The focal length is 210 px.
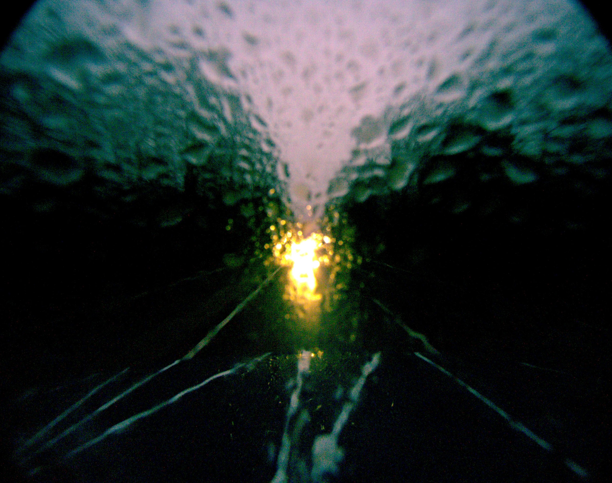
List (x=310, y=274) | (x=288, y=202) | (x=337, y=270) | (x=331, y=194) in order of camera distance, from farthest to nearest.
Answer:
(x=331, y=194), (x=288, y=202), (x=337, y=270), (x=310, y=274)

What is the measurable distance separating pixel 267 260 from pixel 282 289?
1397 centimetres

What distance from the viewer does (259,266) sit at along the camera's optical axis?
15.7 metres

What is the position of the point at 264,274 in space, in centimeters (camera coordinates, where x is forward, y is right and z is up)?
(1150, -227, -165)

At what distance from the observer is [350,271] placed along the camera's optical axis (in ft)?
36.0

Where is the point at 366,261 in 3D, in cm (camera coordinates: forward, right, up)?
(1607, 442, -129)

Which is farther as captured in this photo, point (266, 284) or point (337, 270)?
point (337, 270)

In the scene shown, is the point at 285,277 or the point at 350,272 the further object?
the point at 350,272

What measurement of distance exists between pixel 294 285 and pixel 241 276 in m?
4.46

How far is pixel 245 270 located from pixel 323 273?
222 inches

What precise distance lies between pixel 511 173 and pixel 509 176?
1.29 ft

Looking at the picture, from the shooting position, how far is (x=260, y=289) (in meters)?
7.66

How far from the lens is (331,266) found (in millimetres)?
13005

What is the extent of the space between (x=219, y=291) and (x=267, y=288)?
1816mm

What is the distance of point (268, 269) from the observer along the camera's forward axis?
13641 mm

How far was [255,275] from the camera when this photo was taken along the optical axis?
1157 centimetres

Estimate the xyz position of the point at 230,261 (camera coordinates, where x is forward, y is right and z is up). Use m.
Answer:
(29.43, -10.56, -2.46)

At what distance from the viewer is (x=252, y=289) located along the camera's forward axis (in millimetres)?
7607

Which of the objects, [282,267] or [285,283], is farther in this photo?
[282,267]

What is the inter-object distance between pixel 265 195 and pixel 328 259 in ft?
90.0

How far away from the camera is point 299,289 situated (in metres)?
7.47

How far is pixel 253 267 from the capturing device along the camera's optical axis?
14920 millimetres

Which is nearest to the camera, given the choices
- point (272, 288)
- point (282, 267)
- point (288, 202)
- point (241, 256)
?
point (272, 288)
